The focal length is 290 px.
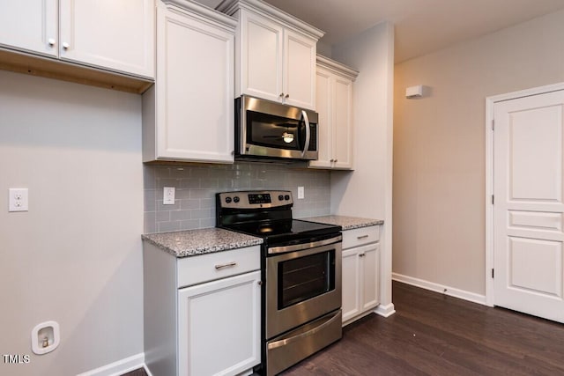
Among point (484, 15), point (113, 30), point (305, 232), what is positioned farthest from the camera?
point (484, 15)

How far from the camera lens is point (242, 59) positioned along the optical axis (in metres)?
2.02

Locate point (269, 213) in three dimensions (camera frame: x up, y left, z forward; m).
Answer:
(-0.22, 0.11, 2.54)

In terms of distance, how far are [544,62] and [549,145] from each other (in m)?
0.76

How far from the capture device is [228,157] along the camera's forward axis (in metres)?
2.04

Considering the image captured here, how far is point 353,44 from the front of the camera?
120 inches

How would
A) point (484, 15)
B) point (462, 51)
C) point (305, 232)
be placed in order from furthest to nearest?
1. point (462, 51)
2. point (484, 15)
3. point (305, 232)

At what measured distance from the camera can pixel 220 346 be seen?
5.55ft

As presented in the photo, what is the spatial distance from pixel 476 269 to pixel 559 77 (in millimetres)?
1919

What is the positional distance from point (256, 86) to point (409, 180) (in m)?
2.40

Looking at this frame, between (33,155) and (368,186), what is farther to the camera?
(368,186)

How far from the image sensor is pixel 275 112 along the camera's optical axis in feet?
7.14

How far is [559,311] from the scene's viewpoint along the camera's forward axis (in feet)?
8.48

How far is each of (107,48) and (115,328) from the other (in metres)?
1.69

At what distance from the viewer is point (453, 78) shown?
322 cm

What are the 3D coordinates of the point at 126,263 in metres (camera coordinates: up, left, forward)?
(-0.50, 1.03, 1.95)

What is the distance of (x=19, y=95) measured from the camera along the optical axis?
160 centimetres

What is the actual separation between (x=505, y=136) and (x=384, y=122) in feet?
3.96

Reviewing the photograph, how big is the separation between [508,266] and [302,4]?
3101mm

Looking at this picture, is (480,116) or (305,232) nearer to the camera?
(305,232)

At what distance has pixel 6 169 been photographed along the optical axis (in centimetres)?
158

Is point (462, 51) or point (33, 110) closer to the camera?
point (33, 110)

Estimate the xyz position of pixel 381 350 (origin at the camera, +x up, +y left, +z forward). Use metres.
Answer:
(-1.20, -0.73, 2.17)
